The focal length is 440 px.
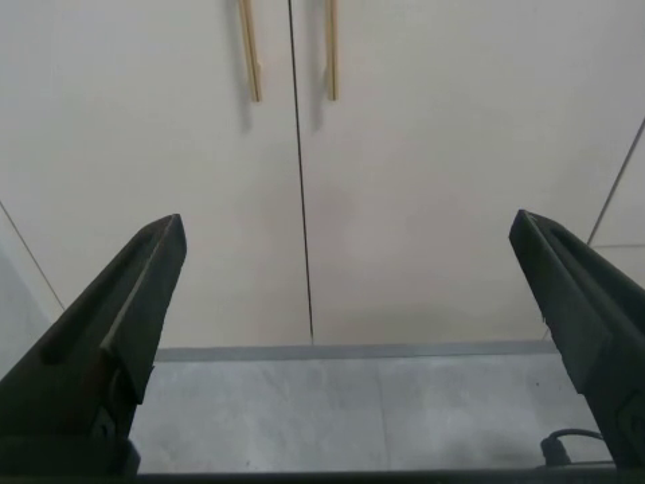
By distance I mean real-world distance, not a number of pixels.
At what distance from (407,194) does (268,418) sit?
48.3cm

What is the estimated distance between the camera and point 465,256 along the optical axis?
2.116ft

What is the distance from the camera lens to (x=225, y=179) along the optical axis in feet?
1.808

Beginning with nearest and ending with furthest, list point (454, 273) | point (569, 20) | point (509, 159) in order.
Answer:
point (569, 20)
point (509, 159)
point (454, 273)

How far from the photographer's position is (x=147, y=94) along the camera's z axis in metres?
0.481

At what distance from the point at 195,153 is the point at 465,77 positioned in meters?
0.321

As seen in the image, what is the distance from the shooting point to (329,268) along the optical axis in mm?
652

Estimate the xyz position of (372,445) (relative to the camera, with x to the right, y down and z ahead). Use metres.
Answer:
(0.086, 0.347, 0.740)

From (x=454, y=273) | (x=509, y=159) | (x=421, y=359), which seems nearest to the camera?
(x=509, y=159)

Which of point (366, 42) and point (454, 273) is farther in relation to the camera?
point (454, 273)

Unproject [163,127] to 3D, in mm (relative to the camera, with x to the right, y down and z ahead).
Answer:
(-184, -133, 505)

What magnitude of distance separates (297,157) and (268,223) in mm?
108

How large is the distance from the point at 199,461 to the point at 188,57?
632 millimetres

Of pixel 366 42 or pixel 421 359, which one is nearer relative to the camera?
pixel 366 42

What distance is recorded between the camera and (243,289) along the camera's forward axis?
2.218 ft

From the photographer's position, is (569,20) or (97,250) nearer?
(569,20)

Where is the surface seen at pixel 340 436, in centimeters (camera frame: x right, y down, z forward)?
(3.1, 33.8, 75.5)

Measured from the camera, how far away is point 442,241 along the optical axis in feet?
2.056

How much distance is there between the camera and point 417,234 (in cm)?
61.6

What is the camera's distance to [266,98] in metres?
0.488

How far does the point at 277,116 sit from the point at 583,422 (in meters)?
0.727

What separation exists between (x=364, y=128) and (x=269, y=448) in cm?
55.6

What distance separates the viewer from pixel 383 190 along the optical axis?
22.37 inches
